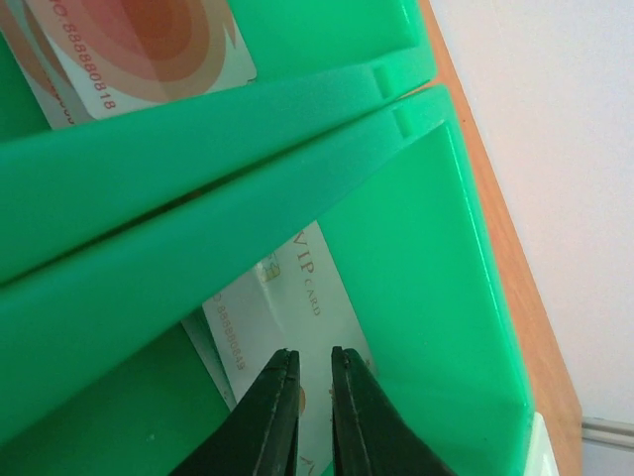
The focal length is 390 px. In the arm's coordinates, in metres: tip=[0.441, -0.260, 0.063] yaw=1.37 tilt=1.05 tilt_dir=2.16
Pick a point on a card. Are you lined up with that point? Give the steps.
Card: pixel (131, 55)
Going straight down, the gripper lands at: (230, 361)
Offset right in the picture ≈ -0.042 m
Offset up in the picture ≈ 0.079 m
Picture right, in the arm's axes = (cos(yaw), sin(yaw)) = (cos(1.37), sin(1.37)) = (0.199, 0.980)
Picture up, in the arm's axes = (-sin(yaw), cos(yaw)) = (-0.980, 0.199)
Move = offset right × picture right + offset up × picture up = -0.042 × (0.199, 0.980) + 0.079 × (-0.980, 0.199) = (-0.086, -0.025) m
Goal = tip + move = (0.441, -0.260) + (-0.086, -0.025) = (0.355, -0.285) m
Distance to move = √((-0.086)² + (-0.025)²) = 0.090 m
Lined up (within 0.02 m)? 0.090 ≥ 0.02, so no
